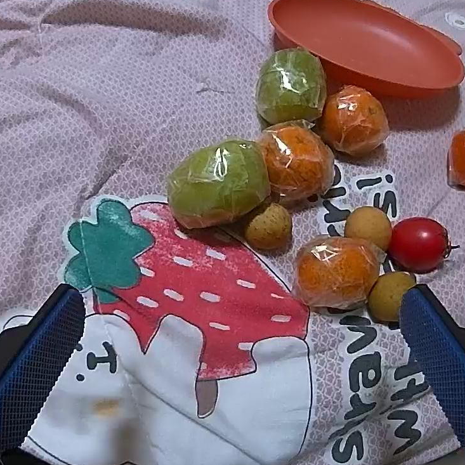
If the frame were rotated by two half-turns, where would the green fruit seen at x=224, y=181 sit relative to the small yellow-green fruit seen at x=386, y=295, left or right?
Left
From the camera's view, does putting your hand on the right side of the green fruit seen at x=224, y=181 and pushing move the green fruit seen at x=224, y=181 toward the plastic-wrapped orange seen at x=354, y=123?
No
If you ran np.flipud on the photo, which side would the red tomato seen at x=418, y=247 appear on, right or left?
Right
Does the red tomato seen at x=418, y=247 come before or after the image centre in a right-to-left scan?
Before
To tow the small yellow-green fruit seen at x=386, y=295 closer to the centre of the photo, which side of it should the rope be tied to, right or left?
Left
